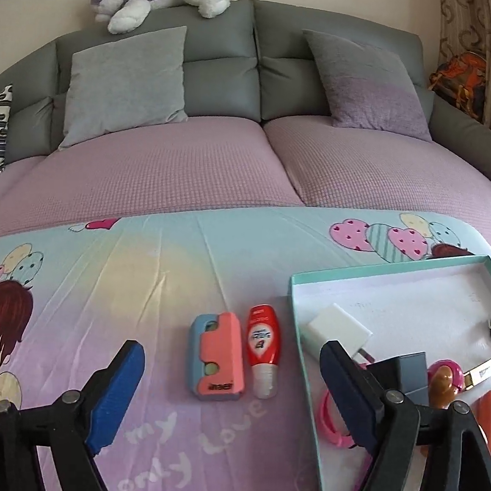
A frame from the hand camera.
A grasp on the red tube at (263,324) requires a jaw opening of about 2.4 cm.
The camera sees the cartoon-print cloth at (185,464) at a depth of 14.8 cm.
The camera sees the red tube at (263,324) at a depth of 20.2 cm.
